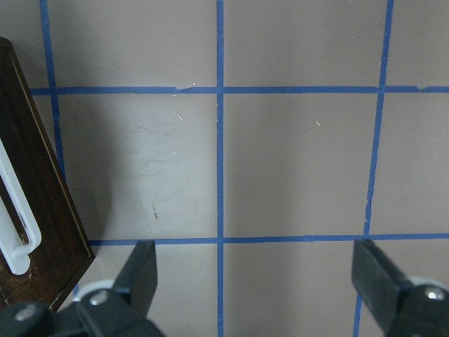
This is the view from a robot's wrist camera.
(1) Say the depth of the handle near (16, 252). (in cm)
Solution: 34.2 cm
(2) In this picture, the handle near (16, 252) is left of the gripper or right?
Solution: Left
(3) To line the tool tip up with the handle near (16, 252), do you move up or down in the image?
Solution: Down
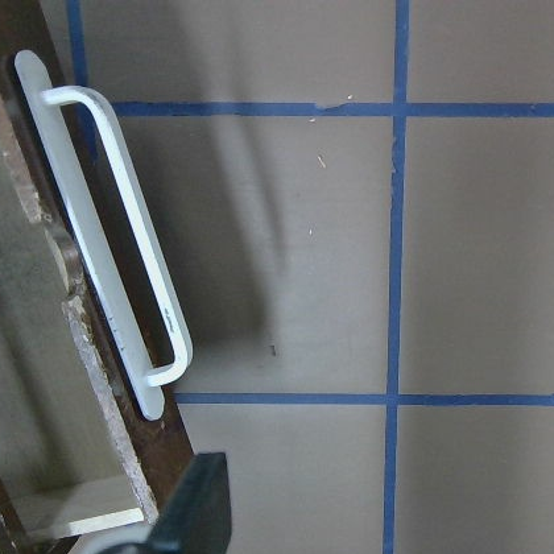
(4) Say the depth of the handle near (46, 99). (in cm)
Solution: 31.3 cm
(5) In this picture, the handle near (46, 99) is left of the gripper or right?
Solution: Left
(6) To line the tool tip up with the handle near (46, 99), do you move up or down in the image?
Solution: Up
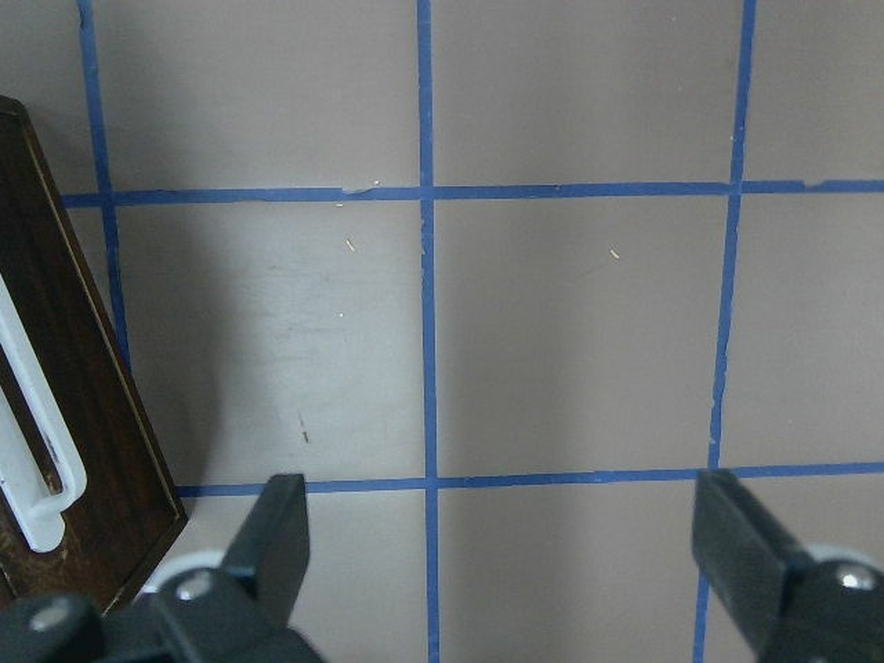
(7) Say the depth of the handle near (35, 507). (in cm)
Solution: 35.0 cm
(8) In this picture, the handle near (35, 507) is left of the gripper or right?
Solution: Left
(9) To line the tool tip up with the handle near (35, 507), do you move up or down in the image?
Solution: Down
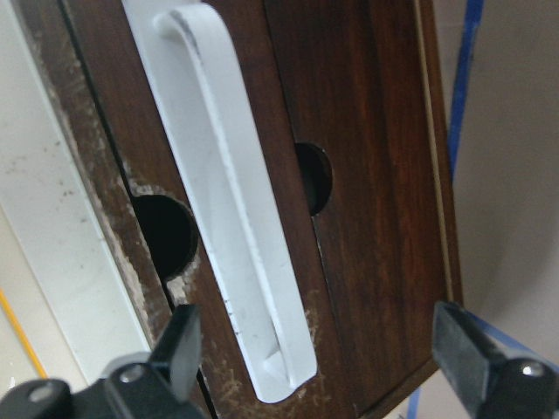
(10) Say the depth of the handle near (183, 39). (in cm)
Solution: 13.5 cm
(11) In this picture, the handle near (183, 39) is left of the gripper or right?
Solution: Left
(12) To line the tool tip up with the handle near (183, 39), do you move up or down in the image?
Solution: Up
